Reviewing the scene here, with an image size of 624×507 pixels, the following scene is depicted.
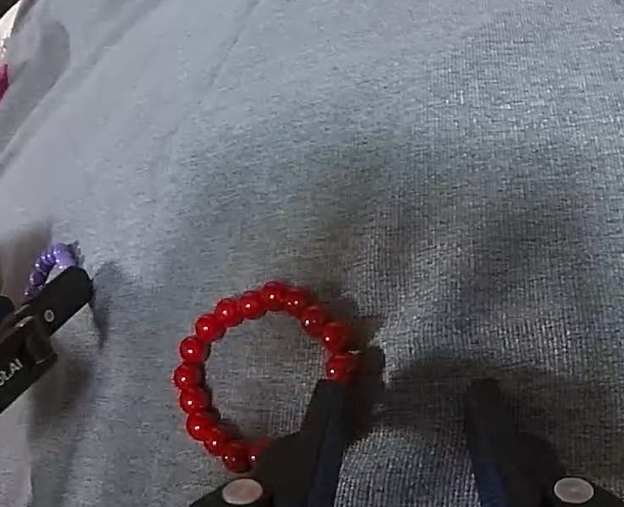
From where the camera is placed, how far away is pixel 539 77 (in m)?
0.15

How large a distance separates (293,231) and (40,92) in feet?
1.49

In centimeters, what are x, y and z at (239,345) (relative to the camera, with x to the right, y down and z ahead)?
(-2.4, 3.0, 16.5)

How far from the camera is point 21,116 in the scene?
0.47 metres

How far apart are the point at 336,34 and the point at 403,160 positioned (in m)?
0.09

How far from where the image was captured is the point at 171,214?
21.9 cm

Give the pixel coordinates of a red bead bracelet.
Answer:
[187,385]

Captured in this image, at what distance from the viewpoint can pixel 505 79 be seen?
15.8 centimetres

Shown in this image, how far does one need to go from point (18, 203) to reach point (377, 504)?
0.37m

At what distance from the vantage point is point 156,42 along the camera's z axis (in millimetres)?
356

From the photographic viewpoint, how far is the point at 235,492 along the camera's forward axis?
0.08 meters

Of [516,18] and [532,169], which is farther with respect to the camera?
[516,18]

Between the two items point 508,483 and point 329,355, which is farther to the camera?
point 329,355

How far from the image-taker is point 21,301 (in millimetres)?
288

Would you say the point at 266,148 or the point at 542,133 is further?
the point at 266,148

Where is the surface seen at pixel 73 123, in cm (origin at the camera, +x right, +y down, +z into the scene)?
(-19.4, -10.2, 37.3)

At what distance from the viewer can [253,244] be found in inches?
7.17
